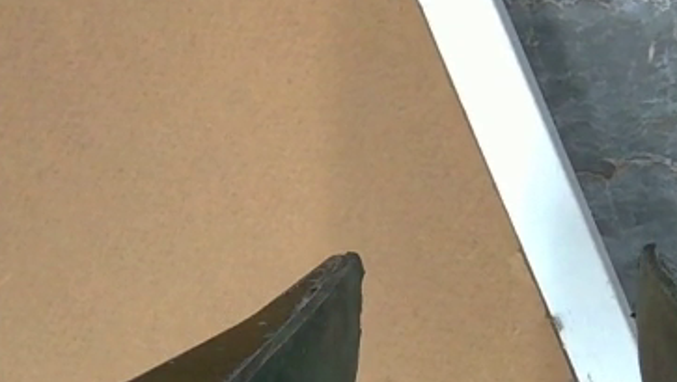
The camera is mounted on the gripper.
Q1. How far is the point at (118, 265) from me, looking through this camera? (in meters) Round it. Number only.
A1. 0.26

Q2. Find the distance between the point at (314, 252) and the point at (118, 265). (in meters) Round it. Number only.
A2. 0.06

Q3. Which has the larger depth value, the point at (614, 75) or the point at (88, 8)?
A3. point at (88, 8)

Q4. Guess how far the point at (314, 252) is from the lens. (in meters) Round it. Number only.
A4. 0.24

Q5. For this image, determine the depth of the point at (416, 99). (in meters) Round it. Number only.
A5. 0.22

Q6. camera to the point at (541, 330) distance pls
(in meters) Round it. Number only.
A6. 0.22

